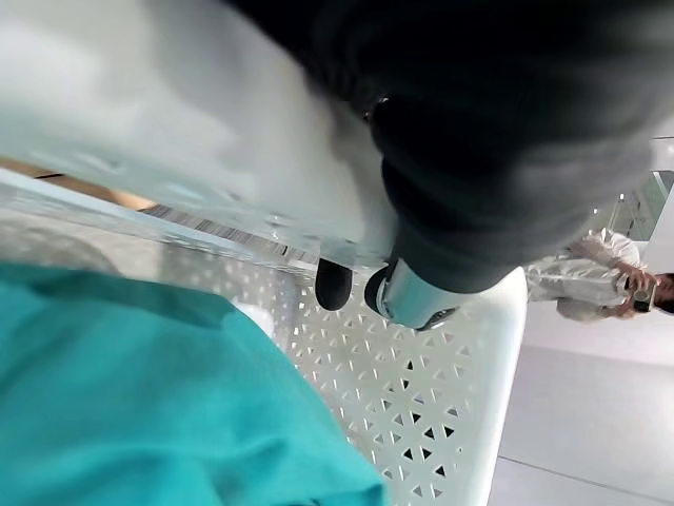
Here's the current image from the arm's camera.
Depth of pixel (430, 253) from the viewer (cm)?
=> Roughly 7.3 cm from the viewpoint.
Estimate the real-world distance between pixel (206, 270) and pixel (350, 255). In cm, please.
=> Roughly 12.2 cm in a straight line.
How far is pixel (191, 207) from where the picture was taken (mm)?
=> About 76 mm.
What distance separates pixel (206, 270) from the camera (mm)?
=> About 193 mm from the camera.
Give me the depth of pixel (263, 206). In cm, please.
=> Estimated at 6.8 cm.
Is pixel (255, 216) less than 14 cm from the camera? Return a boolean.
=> True
